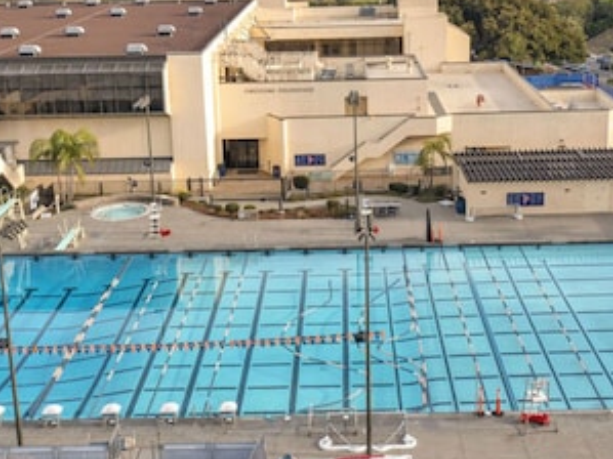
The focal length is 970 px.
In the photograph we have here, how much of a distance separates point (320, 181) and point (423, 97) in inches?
282

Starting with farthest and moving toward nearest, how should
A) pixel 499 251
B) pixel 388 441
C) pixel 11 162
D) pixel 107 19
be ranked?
pixel 107 19, pixel 11 162, pixel 499 251, pixel 388 441

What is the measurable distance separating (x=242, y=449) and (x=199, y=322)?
1342 cm

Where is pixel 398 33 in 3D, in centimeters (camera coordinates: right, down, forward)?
(698, -1481, 7253)

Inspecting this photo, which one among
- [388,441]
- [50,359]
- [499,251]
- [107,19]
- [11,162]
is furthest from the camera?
[107,19]

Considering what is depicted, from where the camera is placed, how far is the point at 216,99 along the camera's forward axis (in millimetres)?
50274

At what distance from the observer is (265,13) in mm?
76704

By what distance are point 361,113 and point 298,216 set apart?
8677 mm

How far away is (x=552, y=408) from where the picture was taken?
26.0 metres

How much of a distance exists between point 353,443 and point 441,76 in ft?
146

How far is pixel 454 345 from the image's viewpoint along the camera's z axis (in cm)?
3081

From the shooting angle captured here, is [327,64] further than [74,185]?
Yes

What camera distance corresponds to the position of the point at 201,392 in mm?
28542

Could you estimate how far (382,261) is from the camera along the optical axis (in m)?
38.4

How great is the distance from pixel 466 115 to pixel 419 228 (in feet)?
34.0

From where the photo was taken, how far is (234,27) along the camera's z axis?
6045cm

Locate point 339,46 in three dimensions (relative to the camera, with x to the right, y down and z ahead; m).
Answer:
(2.54, -14.18, 74.26)

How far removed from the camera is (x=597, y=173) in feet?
141

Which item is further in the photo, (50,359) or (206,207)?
(206,207)

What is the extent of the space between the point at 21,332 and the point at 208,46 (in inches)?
834

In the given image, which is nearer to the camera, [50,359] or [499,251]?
[50,359]

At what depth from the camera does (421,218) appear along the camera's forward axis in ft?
141

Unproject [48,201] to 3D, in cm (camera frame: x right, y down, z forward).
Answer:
(-1238, -134, 4682)
